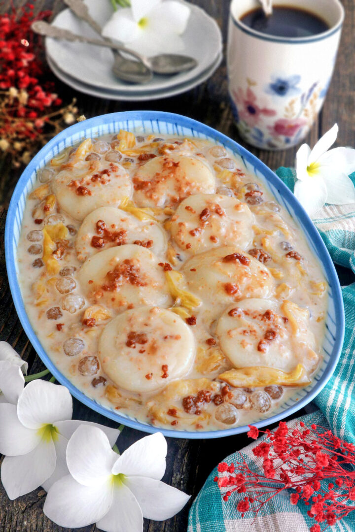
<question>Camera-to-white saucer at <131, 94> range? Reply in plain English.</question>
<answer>The camera's distance to the white saucer at <131, 94> comes out to 0.772 m.</answer>
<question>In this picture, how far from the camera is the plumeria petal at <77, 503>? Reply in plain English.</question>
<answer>Along the camera's viewing axis, the plumeria petal at <77, 503> is 0.478 m out.</answer>
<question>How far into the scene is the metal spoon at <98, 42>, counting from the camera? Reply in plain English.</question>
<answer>The camera's distance to the metal spoon at <98, 42> comes out to 0.772 m.</answer>
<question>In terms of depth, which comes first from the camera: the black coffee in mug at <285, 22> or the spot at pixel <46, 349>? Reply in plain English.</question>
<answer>Looking at the black coffee in mug at <285, 22> and the spot at pixel <46, 349>, what sits nearer the lens is the spot at pixel <46, 349>.</answer>
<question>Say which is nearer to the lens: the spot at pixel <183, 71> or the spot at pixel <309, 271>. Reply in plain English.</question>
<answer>Between the spot at pixel <183, 71> and the spot at pixel <309, 271>, the lens is nearest to the spot at pixel <309, 271>.</answer>
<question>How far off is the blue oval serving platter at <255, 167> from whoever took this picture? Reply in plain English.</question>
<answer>Measured from the camera, the blue oval serving platter at <255, 167> is 0.595 m away.</answer>
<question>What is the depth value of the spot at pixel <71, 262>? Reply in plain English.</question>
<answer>The camera's distance to the spot at pixel <71, 262> comes out to 0.540 m.</answer>
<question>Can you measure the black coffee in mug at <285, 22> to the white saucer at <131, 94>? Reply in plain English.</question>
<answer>The vector from the black coffee in mug at <285, 22> to the white saucer at <131, 94> has a length of 0.152 m.</answer>
